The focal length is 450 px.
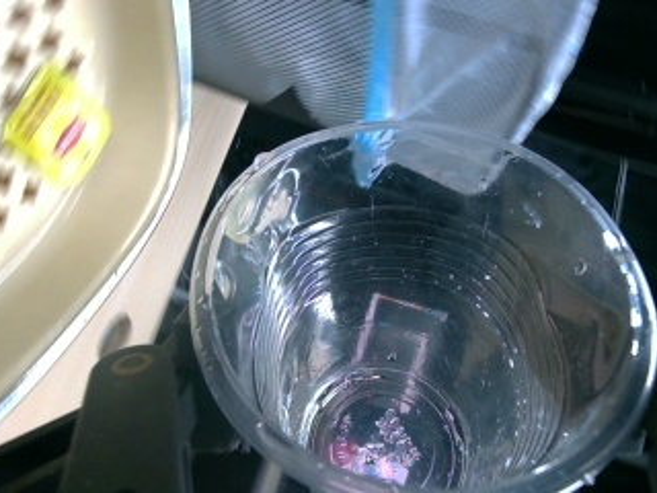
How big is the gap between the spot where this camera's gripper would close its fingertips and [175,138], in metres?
0.10

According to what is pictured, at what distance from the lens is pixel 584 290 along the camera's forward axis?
89 mm

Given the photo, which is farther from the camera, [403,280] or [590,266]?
[403,280]

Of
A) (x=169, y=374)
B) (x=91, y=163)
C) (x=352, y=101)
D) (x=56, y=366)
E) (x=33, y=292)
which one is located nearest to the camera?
(x=169, y=374)

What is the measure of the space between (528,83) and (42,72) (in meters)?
0.21

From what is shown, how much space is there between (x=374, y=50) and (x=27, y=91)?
16.2cm

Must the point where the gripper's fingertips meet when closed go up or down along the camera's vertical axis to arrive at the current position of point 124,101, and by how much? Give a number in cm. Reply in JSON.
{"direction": "up", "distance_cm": 5.7}

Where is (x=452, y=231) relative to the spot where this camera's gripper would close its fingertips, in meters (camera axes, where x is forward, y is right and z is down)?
(0.019, 0.021, -0.011)

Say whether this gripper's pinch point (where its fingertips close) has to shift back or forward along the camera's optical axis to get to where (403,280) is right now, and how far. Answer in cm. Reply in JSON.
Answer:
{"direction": "forward", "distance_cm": 3.6}

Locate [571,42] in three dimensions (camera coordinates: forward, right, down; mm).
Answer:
(215, 122, -103)

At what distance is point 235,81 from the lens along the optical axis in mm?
329

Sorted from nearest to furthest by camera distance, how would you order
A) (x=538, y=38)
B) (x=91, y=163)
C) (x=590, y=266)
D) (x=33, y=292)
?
(x=590, y=266)
(x=33, y=292)
(x=91, y=163)
(x=538, y=38)

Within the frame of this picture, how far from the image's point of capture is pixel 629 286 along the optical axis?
0.08 meters

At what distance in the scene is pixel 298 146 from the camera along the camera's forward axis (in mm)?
104

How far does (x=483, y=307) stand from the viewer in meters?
0.13

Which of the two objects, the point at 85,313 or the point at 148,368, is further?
the point at 85,313

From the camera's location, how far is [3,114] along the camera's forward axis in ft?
0.41

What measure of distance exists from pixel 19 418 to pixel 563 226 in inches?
15.36

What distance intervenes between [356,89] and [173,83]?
0.472ft

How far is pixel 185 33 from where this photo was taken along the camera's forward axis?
15.4cm

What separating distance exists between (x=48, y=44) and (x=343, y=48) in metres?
0.16

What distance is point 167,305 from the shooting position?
53.8 cm

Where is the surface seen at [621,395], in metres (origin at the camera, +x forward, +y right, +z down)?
(0.069, 0.047, 0.024)

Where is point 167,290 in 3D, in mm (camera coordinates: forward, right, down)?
(526, -184, 51)

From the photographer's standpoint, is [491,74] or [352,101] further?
[352,101]

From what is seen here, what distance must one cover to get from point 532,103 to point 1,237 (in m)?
0.24

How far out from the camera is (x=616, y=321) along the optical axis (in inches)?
3.14
